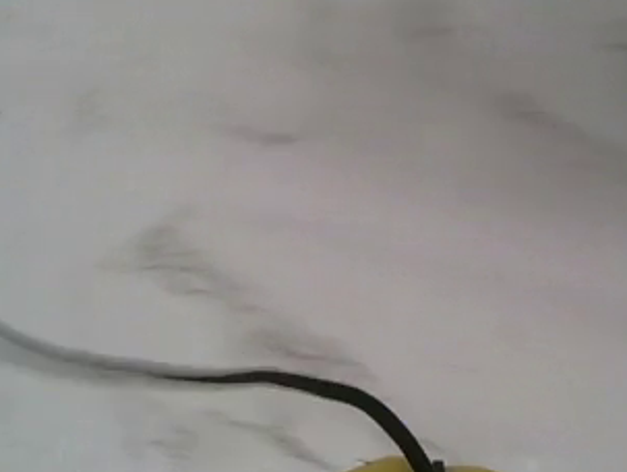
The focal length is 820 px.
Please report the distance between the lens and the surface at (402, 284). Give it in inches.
7.8 in
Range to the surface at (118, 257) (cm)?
22.0 cm
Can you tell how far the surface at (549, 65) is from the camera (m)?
0.189 m
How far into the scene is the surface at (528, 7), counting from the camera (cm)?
19.0 cm
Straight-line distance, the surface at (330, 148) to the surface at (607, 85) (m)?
0.069 m
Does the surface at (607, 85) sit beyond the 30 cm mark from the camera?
No
